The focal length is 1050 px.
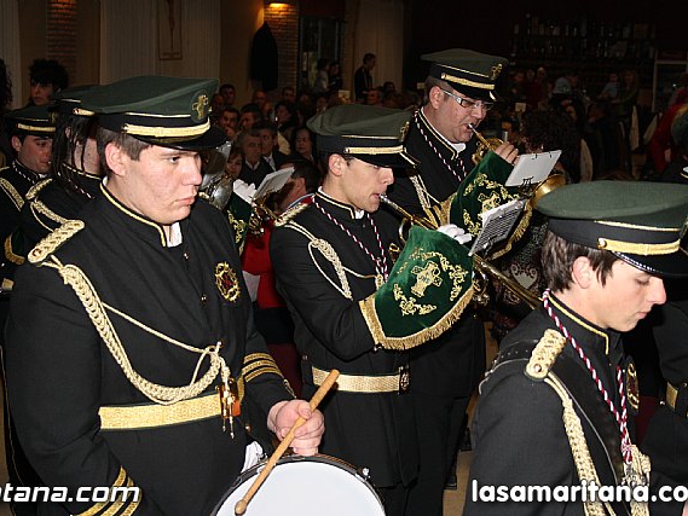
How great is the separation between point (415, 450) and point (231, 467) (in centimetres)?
125

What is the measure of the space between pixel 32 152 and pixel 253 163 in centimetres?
297

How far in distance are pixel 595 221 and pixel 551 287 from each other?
0.20 metres

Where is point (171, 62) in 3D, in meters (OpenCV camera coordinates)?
(-2.45, -2.78, 14.83)

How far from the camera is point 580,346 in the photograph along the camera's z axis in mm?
2271

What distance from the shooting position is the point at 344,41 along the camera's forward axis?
64.7 ft

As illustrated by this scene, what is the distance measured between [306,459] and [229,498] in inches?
7.8

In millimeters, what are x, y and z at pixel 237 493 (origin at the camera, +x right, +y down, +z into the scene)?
(-242, 535, 2375)

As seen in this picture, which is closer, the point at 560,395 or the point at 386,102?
the point at 560,395

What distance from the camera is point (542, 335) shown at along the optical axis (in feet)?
7.44

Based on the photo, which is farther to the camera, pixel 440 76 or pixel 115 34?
pixel 115 34

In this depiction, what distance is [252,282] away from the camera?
17.6 feet

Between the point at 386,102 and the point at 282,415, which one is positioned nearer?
the point at 282,415

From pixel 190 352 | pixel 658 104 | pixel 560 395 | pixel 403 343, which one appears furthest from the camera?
pixel 658 104

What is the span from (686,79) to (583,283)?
828cm

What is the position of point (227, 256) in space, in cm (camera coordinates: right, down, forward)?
(-31, 0, 282)

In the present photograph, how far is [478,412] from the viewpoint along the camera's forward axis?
2.25 m

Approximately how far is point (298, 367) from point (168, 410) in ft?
9.57

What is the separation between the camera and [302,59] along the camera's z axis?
1814 centimetres

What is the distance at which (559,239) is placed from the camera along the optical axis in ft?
7.59

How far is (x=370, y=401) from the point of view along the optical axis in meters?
3.62

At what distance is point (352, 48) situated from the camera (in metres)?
20.1

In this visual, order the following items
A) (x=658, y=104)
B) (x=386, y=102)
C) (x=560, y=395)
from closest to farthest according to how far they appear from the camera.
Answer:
(x=560, y=395)
(x=386, y=102)
(x=658, y=104)
